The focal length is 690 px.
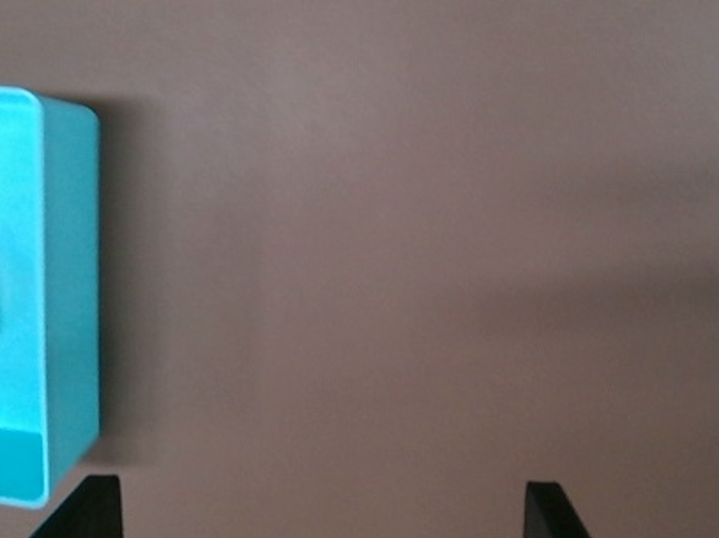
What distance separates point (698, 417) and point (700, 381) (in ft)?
0.100

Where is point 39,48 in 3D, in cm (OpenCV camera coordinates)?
(-26.7, -18.5, 57.0)

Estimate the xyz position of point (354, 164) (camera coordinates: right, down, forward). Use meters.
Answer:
(-0.004, -0.085, 0.556)

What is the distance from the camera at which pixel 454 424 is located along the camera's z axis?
1.919 feet

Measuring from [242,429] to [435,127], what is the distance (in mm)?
310

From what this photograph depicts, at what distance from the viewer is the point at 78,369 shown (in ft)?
1.886

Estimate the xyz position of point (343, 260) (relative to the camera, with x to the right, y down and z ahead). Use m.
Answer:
(-0.013, -0.007, 0.571)

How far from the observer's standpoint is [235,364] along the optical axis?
23.63 inches

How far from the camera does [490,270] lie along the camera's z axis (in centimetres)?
55.8

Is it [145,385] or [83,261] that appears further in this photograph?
[145,385]

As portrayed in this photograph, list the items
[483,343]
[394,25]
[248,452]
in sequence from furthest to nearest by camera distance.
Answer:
[248,452] → [483,343] → [394,25]

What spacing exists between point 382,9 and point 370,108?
76mm

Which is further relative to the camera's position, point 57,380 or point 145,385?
point 145,385

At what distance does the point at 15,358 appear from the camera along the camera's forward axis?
62.8cm

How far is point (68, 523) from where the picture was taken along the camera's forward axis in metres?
0.127

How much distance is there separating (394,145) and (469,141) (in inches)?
2.32

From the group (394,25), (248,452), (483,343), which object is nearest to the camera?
(394,25)

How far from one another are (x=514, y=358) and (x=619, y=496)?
151 mm

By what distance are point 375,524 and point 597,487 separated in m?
0.196

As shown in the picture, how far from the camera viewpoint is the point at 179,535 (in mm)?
638

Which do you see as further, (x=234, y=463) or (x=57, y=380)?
(x=234, y=463)

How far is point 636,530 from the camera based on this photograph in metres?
0.583

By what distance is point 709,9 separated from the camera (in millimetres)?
502
